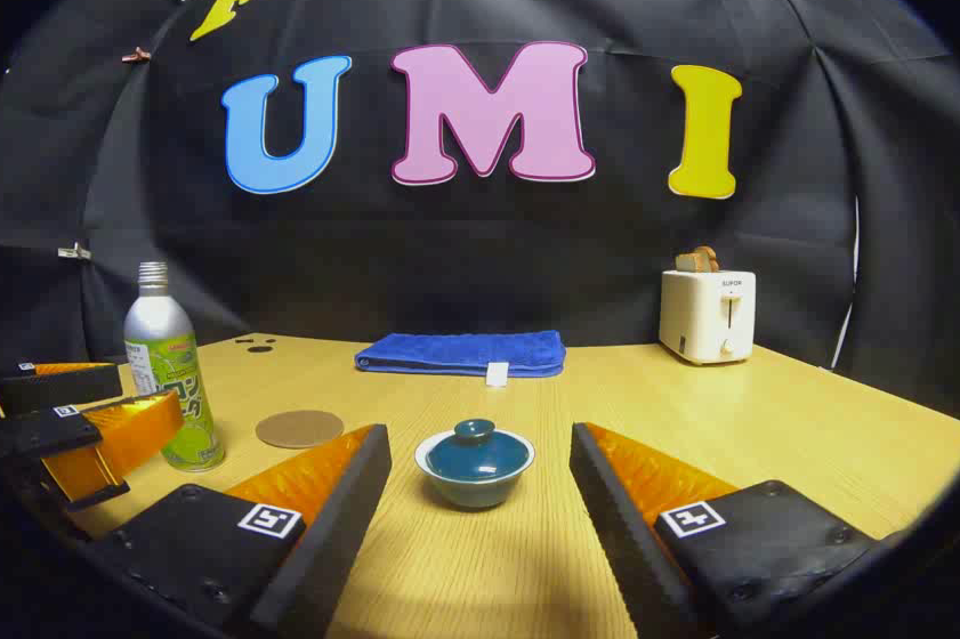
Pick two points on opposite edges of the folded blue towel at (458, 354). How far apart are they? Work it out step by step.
Physical size: about 35.2 cm
Edges: (357, 354), (563, 354)
Size in pixels = 563 - 357 = 206 px
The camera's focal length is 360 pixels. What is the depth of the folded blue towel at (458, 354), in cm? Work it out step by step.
Distance from the camera = focal length * physical size / size in pixels = 360 * 35.2 / 206 = 61.5 cm
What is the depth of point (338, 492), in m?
0.087
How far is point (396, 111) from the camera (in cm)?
62.4
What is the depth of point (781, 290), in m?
0.574
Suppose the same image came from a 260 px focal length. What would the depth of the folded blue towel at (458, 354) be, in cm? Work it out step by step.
Distance from the camera = focal length * physical size / size in pixels = 260 * 35.2 / 206 = 44.4 cm
